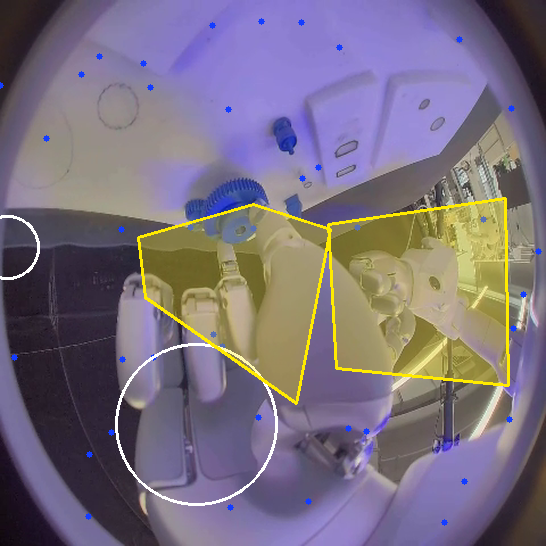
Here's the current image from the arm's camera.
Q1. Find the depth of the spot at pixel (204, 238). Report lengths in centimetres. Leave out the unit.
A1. 21.7

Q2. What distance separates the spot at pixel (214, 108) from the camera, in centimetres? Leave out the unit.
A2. 6.4

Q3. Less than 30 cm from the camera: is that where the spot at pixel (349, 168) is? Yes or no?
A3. Yes.

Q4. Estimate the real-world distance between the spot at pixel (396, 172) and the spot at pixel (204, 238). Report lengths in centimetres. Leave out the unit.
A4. 32.2

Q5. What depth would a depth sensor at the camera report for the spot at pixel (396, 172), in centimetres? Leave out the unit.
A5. 17.7

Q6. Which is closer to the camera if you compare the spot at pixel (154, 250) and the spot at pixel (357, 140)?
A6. spot at pixel (357, 140)

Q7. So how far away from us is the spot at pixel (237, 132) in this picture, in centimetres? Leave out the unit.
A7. 8.5

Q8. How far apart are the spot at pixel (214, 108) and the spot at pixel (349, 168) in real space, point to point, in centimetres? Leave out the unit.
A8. 14.8

